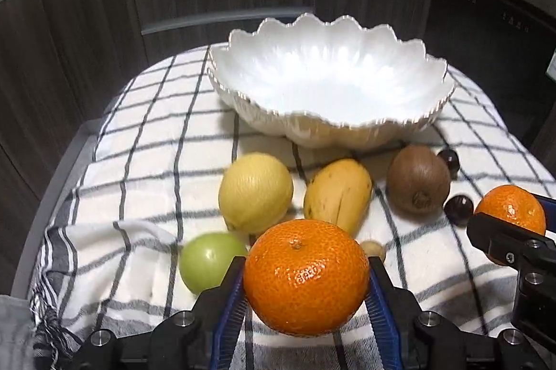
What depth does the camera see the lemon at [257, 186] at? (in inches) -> 8.0 inches, roughly.
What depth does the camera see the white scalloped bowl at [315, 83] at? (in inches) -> 14.9 inches, roughly.
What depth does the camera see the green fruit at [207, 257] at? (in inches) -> 6.5 inches, roughly.
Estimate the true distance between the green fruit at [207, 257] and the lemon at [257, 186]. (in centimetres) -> Roughly 6.2 centimetres in a straight line.
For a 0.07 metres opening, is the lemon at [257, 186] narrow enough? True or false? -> True.
